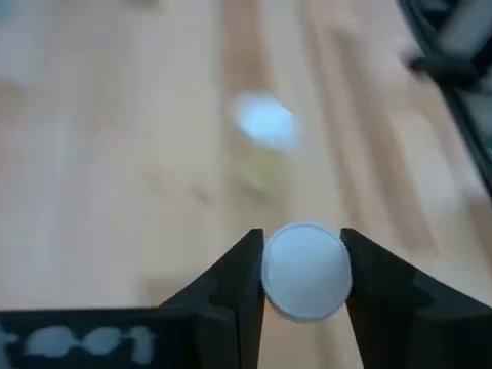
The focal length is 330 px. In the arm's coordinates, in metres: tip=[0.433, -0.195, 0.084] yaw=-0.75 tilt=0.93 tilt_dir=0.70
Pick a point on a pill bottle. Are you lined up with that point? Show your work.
Pill bottle: at (303, 272)
Where the gripper would land if lowered straight down: (307, 246)
Gap right in the picture: about -0.005 m
Gap up in the picture: about -0.015 m
Picture right, in the arm's axes = (cos(yaw), sin(yaw)) = (cos(-0.75), sin(-0.75)) = (0.732, -0.682)
Picture up, in the arm's axes = (-sin(yaw), cos(yaw)) = (0.682, 0.732)
Move = gap right * picture right + gap up * picture up = -0.005 * (0.732, -0.682) + (-0.015) * (0.682, 0.732) = (-0.014, -0.008) m
New position = tip + move = (0.433, -0.195) + (-0.014, -0.008) = (0.419, -0.203) m
Distance to move = sqrt((-0.014)^2 + (-0.008)^2) = 0.016 m
Lined up (within 0.02 m)? 0.016 < 0.02, so yes
